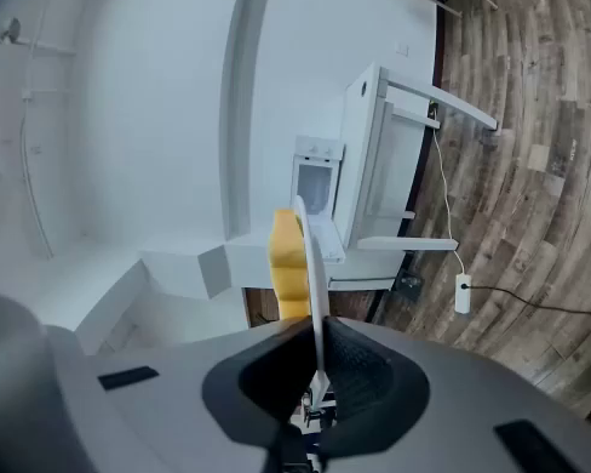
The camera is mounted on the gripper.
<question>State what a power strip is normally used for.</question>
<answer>It is used to plug several electrical devices into one wall outlet.</answer>
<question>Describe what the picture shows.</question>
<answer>A gripper with black fingers holds a thin white object beside something yellow, in a sideways view of a room with white walls, a white table and a wood-look floor.</answer>
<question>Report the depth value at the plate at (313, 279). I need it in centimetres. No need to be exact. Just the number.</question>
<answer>10</answer>
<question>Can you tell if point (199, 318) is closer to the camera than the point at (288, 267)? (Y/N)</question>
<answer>N.</answer>
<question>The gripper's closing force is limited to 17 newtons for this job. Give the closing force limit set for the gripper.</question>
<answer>17 newtons</answer>
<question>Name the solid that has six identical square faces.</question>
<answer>A cube</answer>
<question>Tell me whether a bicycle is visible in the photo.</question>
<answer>No, there is no bicycle in view.</answer>
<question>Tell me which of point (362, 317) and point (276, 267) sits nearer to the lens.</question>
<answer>point (276, 267)</answer>
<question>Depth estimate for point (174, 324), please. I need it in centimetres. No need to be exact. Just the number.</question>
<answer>186</answer>
